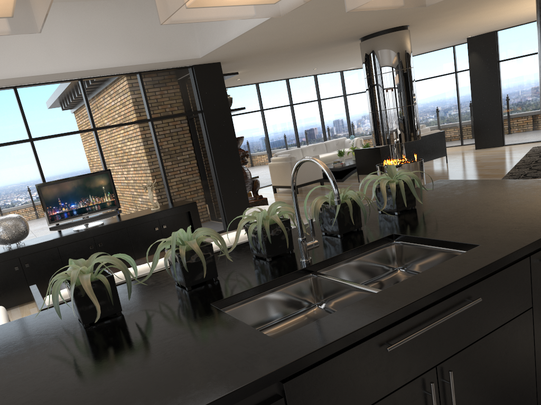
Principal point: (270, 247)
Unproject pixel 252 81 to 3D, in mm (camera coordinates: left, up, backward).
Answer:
(459, 4177, -11740)

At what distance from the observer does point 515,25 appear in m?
10.8

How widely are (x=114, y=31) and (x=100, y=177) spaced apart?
194cm

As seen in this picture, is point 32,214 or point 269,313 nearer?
point 269,313

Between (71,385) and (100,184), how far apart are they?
18.7 ft

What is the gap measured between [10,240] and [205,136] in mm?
3341

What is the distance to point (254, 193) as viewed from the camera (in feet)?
29.3

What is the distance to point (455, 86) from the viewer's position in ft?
43.0

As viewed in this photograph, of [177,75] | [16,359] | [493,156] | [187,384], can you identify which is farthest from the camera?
[493,156]

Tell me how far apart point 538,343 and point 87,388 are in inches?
59.8

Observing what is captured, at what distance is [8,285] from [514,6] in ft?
29.0

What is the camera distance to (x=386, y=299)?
1363 millimetres

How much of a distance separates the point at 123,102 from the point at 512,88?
9.28m

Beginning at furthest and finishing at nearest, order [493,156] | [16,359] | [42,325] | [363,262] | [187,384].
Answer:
[493,156]
[363,262]
[42,325]
[16,359]
[187,384]

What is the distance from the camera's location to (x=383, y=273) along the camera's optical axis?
2019 mm

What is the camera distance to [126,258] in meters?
1.80

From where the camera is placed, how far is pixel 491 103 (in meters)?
11.5

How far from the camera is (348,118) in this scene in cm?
1414

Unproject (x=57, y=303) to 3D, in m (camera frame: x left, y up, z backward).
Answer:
(0.69, -0.18, -1.51)

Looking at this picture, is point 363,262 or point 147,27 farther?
point 147,27

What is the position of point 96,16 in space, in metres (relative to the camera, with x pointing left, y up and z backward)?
(2.25, 2.99, -6.03)

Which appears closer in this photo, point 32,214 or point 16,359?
point 16,359

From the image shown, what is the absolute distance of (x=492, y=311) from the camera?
151 centimetres
